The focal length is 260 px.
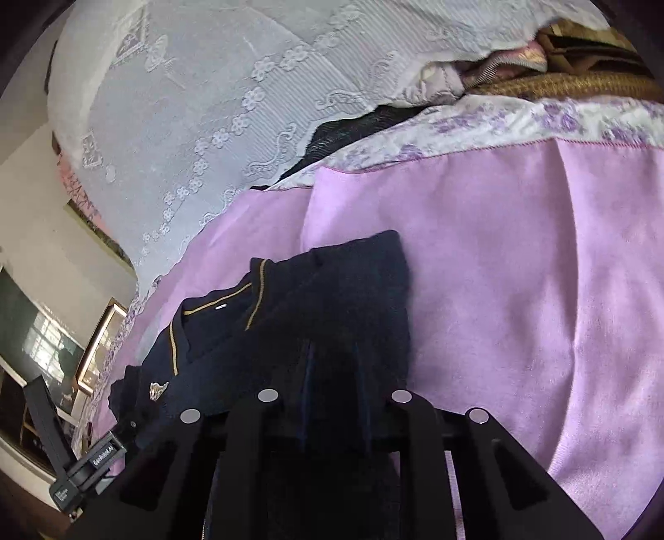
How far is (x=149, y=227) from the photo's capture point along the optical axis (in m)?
0.65

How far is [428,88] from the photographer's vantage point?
0.28 m

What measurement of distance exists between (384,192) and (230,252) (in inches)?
9.32

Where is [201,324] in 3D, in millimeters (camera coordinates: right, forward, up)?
(-154, 267, -48)

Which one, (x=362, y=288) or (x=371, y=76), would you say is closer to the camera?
(x=362, y=288)

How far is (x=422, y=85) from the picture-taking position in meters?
0.28

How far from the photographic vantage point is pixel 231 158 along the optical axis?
0.47m

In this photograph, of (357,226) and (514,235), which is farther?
(357,226)

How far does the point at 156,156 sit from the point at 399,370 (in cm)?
70.0

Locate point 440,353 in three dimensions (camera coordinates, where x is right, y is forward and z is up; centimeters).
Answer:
(5.4, 11.9, -3.6)

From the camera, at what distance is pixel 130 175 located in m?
0.52

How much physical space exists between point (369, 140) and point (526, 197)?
0.776ft

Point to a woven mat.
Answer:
(581, 87)

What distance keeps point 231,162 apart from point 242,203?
151 mm

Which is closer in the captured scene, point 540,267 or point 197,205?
point 540,267

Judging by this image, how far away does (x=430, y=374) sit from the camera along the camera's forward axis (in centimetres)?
11.6

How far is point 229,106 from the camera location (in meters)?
0.37

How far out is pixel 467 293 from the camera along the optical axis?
0.13 m
